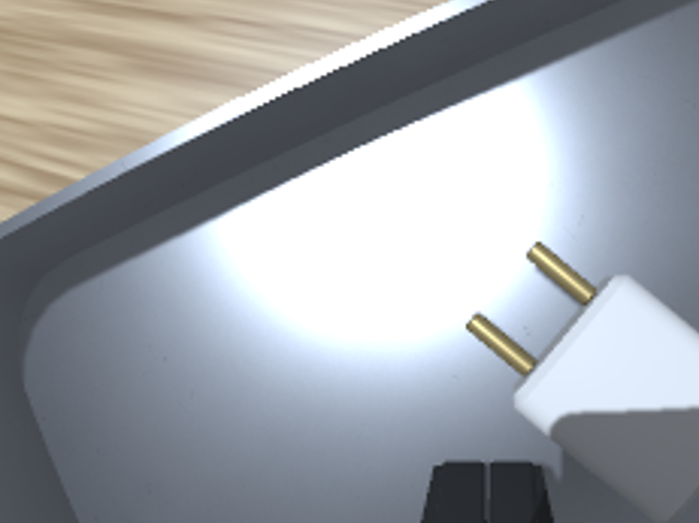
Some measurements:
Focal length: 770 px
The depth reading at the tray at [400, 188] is 0.170 meters.
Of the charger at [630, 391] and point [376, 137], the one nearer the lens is the charger at [630, 391].
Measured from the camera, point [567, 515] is 0.159 meters away.
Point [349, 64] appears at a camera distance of 0.139 meters.
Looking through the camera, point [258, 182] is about 0.177 meters away.
